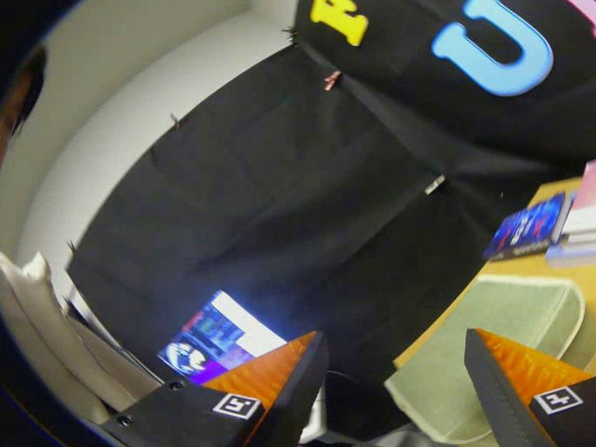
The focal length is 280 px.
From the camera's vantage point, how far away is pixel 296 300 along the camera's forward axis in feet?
3.60

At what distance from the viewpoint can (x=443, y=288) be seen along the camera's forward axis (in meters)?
0.99

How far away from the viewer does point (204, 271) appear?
115.7 cm

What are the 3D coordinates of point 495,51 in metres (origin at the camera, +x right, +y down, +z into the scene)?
(0.449, -0.524, 0.468)

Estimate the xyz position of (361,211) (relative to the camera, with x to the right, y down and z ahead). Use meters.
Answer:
(0.249, -0.053, 1.099)

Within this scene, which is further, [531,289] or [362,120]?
[362,120]

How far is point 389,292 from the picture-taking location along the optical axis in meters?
1.04

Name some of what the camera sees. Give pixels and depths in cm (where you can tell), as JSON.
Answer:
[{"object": "dark book", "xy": [528, 226], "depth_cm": 52.5}, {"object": "pale green fabric storage box", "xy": [502, 330]}, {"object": "lit screen", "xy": [217, 334], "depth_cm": 99.8}]

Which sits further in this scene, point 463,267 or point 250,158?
point 250,158

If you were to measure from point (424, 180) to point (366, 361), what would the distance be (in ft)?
2.97

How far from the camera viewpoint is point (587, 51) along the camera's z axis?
0.784ft

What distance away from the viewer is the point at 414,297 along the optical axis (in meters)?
1.02

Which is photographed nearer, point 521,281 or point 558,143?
point 521,281

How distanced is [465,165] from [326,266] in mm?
711

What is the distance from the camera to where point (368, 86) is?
109.8 cm

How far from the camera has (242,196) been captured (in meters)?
1.18

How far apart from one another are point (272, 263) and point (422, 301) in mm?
615

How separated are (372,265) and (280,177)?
0.56 m
